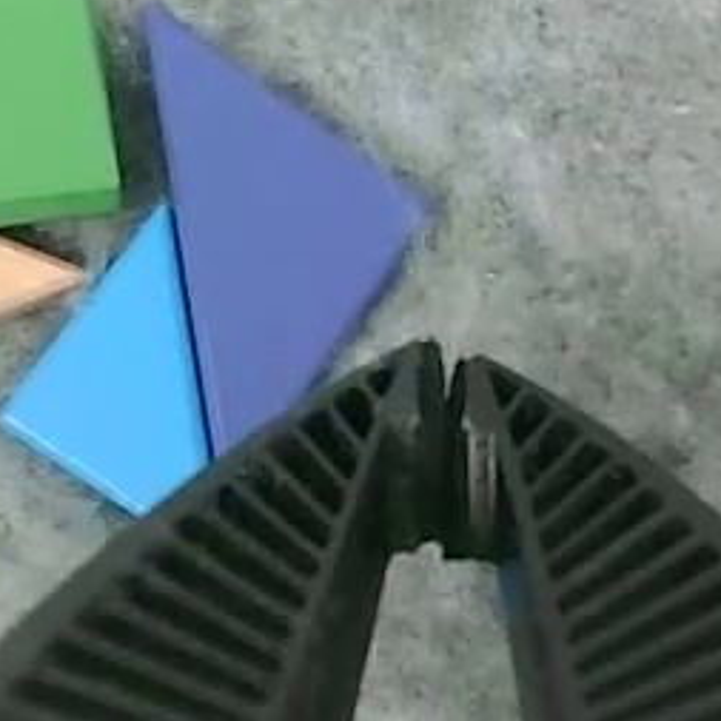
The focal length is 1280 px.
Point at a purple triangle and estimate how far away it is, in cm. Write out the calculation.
Location: (297, 226)
Edges: (179, 230), (415, 192)
Apparent size = sqrt((415 - 179)**2 + (230 - 192)**2) = 239 px
Physical size ~ 3.1 cm
Depth = focal length * physical size / apparent size = 1280 * 3.1 / 239 = 16.6 cm
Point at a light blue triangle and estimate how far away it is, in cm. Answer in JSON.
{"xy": [106, 403], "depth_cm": 16.1}
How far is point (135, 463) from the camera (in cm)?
16.0
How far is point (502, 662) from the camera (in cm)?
17.1
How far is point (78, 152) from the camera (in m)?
0.163
